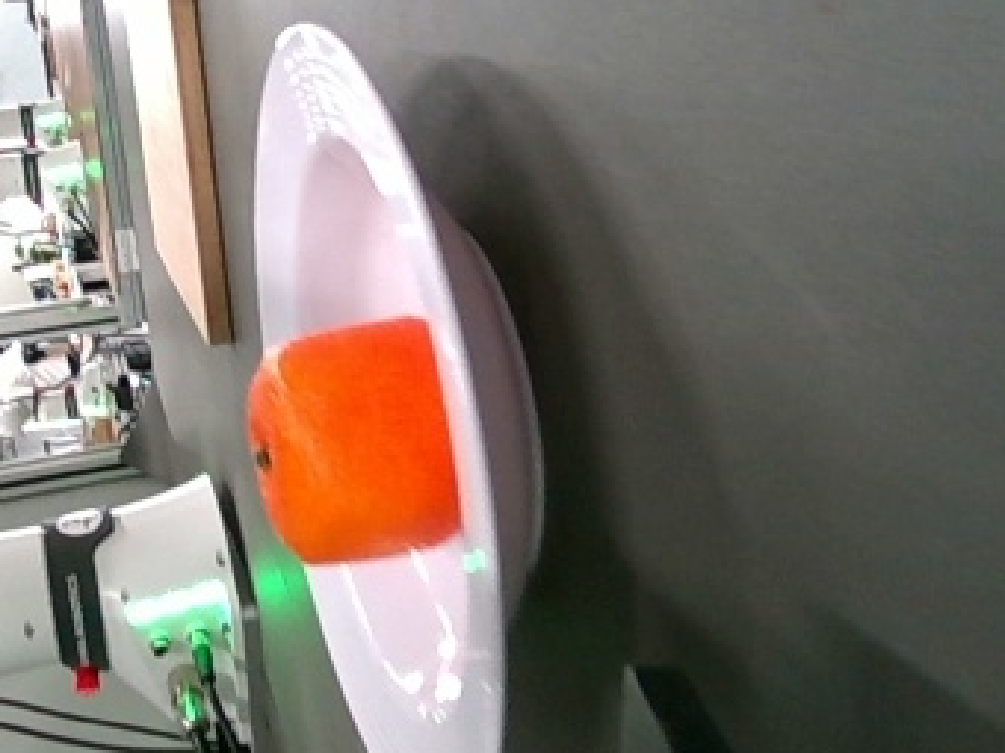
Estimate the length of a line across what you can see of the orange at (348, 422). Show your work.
Physical size ≈ 6.1 cm
Edge pixels: (333, 330), (372, 560)
Apparent size = √((372 - 333)² + (560 - 330)²) = 233 px
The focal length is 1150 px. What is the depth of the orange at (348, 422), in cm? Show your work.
Distance = focal length × physical size / apparent size = 1150 × 6.1 / 233 = 30.1 cm
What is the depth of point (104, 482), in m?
1.533
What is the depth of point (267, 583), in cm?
77.9
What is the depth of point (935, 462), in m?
0.146
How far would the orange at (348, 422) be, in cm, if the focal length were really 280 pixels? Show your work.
Distance = focal length × physical size / apparent size = 280 × 6.1 / 233 = 7.3 cm
